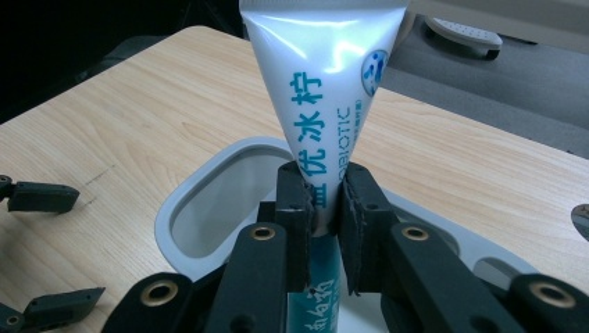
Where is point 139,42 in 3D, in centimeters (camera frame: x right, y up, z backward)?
(-70.7, 57.7, -137.9)

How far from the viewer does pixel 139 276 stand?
21.6 cm

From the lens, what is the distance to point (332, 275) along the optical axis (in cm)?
10.2

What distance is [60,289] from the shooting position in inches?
8.25

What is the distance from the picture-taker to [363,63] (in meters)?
0.072

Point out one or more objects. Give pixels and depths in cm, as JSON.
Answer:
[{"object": "grey holder", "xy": [182, 208], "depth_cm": 13.3}, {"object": "white tube", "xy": [322, 90], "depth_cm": 7.3}]

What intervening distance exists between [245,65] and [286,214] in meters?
0.355

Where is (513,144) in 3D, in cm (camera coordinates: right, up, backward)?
(22.8, 2.3, -31.0)

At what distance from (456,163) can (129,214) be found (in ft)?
0.989

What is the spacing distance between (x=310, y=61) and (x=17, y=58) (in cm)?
139.0

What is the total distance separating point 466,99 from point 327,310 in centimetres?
144.5

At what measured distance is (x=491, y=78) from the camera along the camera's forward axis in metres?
1.405

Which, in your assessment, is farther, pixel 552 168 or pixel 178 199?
pixel 552 168

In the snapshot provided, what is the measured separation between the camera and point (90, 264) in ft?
0.727

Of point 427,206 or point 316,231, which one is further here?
point 427,206

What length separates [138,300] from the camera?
0.180 feet

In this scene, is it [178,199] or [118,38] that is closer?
[178,199]

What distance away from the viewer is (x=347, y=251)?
87mm
